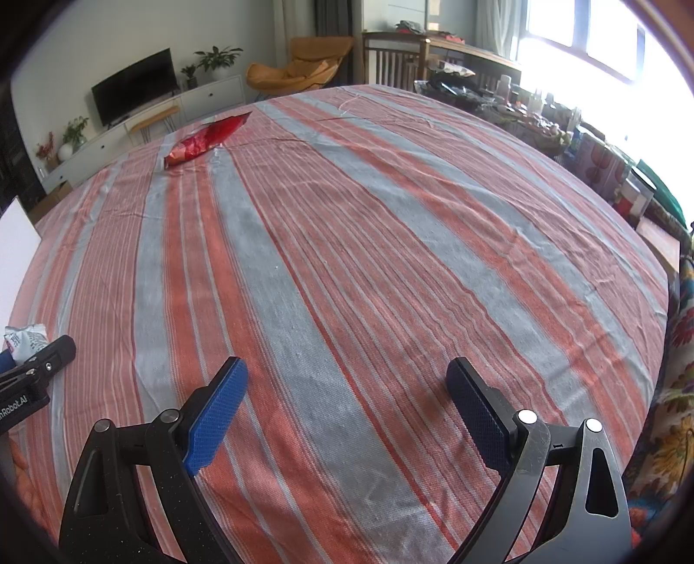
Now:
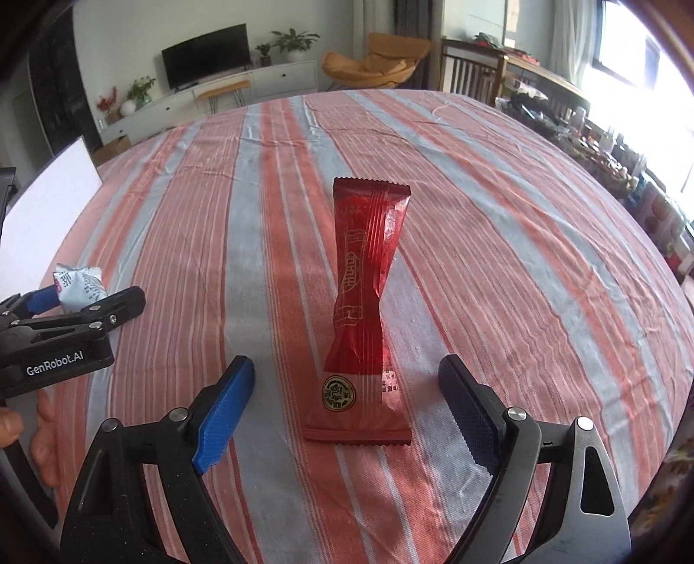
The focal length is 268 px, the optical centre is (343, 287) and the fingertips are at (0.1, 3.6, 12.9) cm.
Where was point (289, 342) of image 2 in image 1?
[184, 366]
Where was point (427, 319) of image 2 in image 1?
[308, 323]
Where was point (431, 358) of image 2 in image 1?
[314, 362]
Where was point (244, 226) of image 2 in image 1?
[149, 262]
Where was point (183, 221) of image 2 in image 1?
[103, 267]
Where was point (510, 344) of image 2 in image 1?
[408, 333]
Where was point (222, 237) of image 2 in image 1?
[132, 276]
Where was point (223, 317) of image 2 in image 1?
[134, 352]
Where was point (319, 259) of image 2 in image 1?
[207, 282]
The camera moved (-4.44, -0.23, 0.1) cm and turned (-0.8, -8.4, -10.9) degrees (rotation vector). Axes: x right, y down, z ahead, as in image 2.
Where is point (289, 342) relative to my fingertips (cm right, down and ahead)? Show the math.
Match in image 1: (184, 366)
Lens distortion: too large to triangulate
Estimated depth: about 12.8 cm
Right of the camera = (x - centre x) * depth / focal length = (289 - 343) * 12.8 / 268 = -2.6 cm
Down from the camera = (y - centre y) * depth / focal length = (342 - 287) * 12.8 / 268 = 2.6 cm
From the fingertips = (right, down, depth) - fingertips = (-2.6, 2.6, 12.8) - (0.1, 3.6, 12.9) = (-2.7, -1.0, -0.1) cm
Would closing now pinch that exact spot? maybe
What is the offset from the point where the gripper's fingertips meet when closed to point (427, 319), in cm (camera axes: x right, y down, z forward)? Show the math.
Match in image 1: (308, 323)
Lens distortion: small
Without the rotation = (308, 323) rotated by (0.8, 8.4, 10.9) degrees = (342, 315)
Parallax in x = 342 - 427 = -85 px
Pixels from centre = 342 - 343 = -1 px
Depth = (focal length * move right - pixels from centre * move ahead) / parallax = (268 * (-4.44) - (-1) * 0.1) / (-85) = (-1189.92 - (-0.1)) / (-85) = -1189.82 / (-85) = 14.0 cm
Right of the camera: about 4.5 cm
Down from the camera: about 1.8 cm
From the fingertips = (right, down, depth) - fingertips = (4.5, 1.8, 14.0) - (0.1, 3.6, 12.9) = (4.4, -1.8, 1.1) cm
Would closing now pinch that exact spot? no
